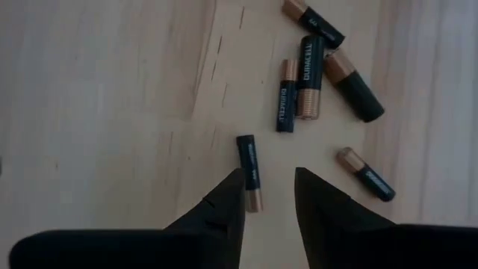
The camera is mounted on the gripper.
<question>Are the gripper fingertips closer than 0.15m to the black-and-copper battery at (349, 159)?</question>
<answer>Yes</answer>
